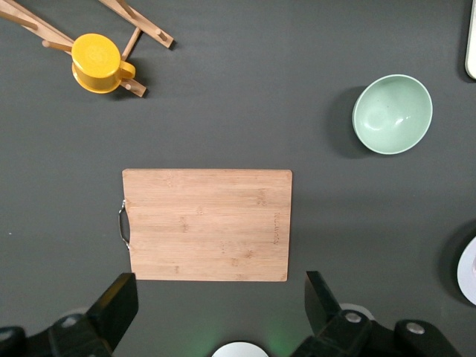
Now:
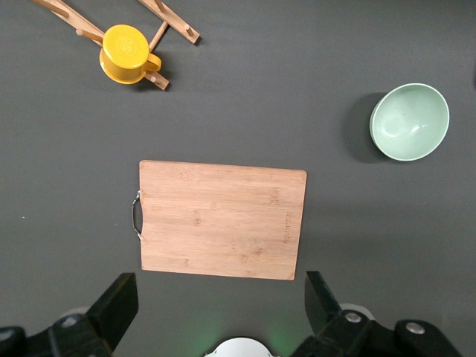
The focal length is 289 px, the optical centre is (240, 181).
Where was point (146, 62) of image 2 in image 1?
[119, 70]
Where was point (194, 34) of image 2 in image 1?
[167, 38]
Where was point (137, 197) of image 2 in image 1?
[122, 206]
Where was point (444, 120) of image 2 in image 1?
[427, 111]
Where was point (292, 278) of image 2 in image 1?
[285, 279]
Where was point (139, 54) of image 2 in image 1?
[110, 63]
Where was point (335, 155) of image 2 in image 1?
[320, 153]
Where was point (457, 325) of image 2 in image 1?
[456, 317]
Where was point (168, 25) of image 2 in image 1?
[141, 31]
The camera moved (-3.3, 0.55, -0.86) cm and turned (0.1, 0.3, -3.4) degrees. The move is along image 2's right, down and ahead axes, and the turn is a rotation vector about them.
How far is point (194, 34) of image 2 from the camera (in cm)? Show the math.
In image 1: (167, 38)
Lens distortion: small
Without the rotation = (167, 38) rotated by (-0.1, -0.3, 3.4) degrees = (174, 34)
Parallax in x = 174 − 194 = -20 px
Pixels from centre = 174 − 240 = -66 px
Depth = (focal length × move right − pixels from centre × move ahead) / parallax = (289 × (-3.3) − (-66) × (-0.86)) / (-20) = (-953.7 − 56.76) / (-20) = -1010.46 / (-20) = 50.5 cm
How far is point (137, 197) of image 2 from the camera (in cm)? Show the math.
In image 1: (122, 206)
Lens distortion: small
Without the rotation = (122, 206) rotated by (-0.1, -0.3, 3.4) degrees = (119, 199)
Parallax in x = 119 − 137 = -18 px
Pixels from centre = 119 − 240 = -121 px
Depth = (focal length × move right − pixels from centre × move ahead) / parallax = (289 × (-3.3) − (-121) × (-0.86)) / (-18) = (-953.7 − 104.06) / (-18) = -1057.76 / (-18) = 58.8 cm
